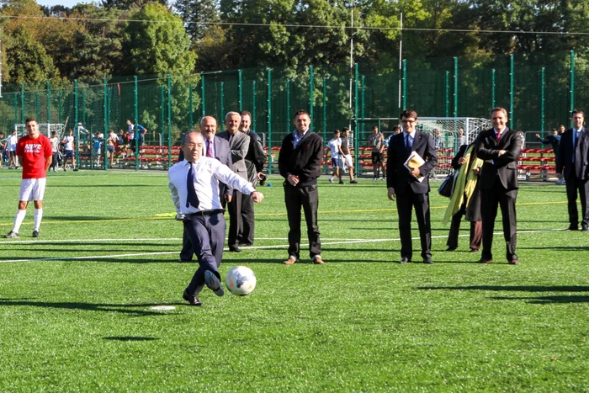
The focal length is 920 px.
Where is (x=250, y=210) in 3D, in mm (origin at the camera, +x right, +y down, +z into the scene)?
(-657, 213, 13750)

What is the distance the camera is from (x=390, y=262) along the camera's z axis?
11836mm

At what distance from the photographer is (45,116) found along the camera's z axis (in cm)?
5766

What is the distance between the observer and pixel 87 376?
242 inches

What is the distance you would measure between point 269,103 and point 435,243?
3065 cm

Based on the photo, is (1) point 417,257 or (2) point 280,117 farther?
(2) point 280,117

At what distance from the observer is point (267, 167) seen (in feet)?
141

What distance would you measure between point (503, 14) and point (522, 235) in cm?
6015

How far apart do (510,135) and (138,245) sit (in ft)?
18.7

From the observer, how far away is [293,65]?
7712cm

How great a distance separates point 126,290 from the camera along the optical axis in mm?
9617

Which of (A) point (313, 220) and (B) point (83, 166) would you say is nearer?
(A) point (313, 220)

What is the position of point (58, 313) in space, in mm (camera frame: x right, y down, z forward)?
(-2137, 1059, 8367)

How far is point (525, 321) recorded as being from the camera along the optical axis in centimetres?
782

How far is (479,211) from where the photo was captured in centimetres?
1313

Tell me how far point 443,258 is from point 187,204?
15.7 ft

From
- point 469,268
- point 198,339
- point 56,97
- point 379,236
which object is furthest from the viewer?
point 56,97

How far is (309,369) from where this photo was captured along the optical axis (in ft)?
20.5

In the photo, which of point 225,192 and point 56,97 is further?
point 56,97

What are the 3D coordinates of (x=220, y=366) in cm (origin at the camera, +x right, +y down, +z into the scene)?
(-51, 117, 638)

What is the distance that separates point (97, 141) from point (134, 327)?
4364 cm

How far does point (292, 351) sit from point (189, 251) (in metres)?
5.34

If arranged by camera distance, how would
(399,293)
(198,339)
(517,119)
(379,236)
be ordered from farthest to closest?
(517,119), (379,236), (399,293), (198,339)
